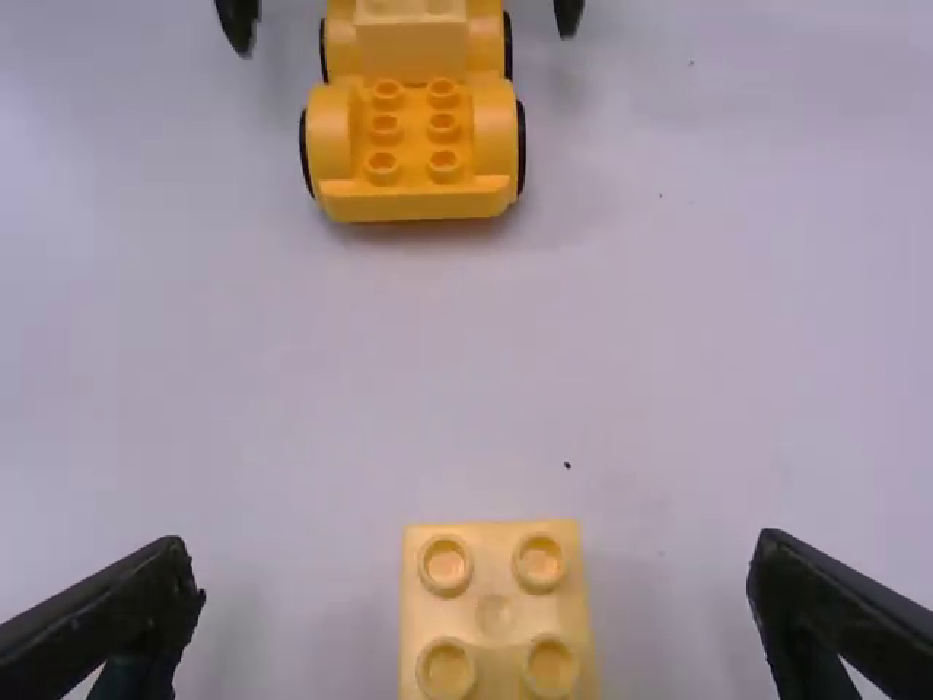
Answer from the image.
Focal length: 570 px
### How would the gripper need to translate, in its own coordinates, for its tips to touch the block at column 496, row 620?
Approximately 0.004 meters right, 0.007 meters down and 0.005 meters back.

